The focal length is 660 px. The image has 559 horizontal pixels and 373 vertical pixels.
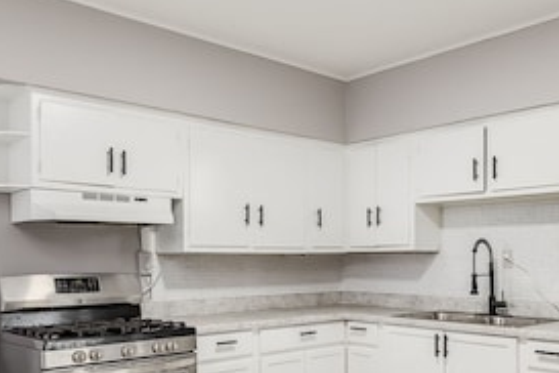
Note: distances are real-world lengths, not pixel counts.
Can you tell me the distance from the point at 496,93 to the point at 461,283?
1.28m

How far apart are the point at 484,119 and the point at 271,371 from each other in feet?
6.58

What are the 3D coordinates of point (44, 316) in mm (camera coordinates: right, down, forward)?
(-1270, 707, 3495)

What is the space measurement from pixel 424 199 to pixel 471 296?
28.3 inches

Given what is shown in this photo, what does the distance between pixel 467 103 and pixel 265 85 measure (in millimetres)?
1309

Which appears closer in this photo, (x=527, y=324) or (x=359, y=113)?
(x=527, y=324)

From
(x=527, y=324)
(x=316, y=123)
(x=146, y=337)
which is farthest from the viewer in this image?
(x=316, y=123)

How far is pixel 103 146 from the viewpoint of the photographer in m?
3.58

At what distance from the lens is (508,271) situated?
417cm

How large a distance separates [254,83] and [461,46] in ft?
4.34

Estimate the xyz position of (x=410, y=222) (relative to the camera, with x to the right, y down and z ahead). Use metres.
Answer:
(0.89, 0.25, 4.43)

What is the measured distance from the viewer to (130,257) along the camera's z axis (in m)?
4.03

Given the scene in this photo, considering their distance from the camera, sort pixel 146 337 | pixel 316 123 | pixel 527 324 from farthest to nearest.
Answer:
pixel 316 123 → pixel 527 324 → pixel 146 337

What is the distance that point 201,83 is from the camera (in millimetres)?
4085

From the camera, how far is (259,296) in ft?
15.3

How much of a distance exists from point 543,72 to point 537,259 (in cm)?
112

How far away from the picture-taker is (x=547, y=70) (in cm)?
373

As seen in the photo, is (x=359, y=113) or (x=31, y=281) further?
(x=359, y=113)

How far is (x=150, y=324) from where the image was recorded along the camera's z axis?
3.56 m

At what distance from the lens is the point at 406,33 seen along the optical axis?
4.08 meters

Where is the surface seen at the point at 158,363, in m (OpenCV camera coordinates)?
(-0.61, 0.90, 3.25)

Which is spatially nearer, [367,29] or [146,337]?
[146,337]

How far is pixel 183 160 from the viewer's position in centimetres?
395
